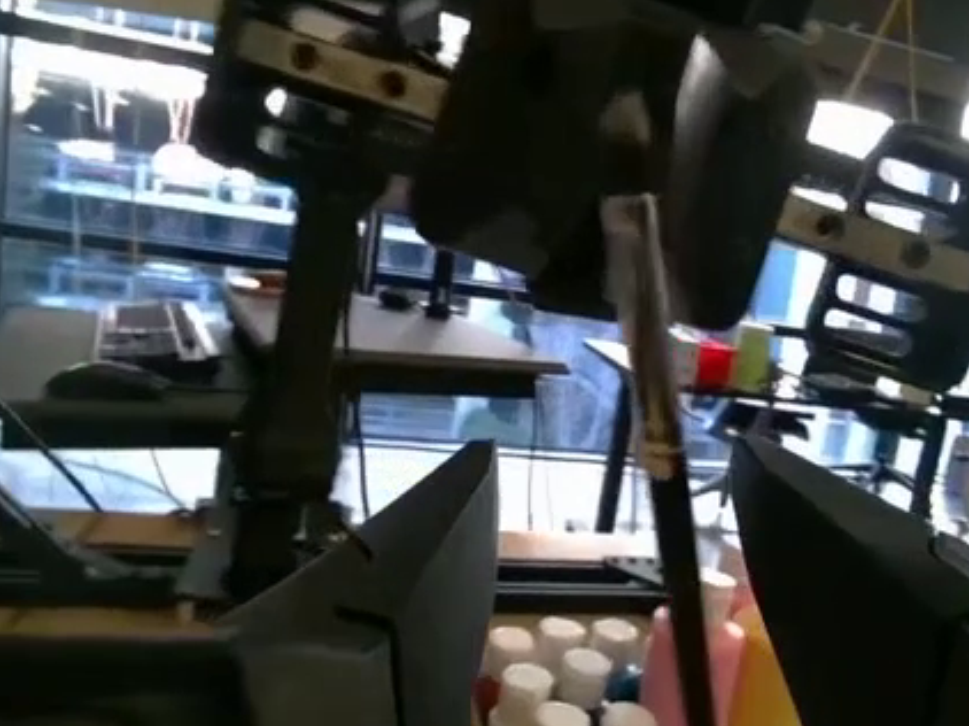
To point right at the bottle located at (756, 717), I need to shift 9.4 cm right and 27.1 cm down.
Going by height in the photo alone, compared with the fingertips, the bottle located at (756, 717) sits lower.
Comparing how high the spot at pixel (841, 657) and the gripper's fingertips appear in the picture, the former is lower.
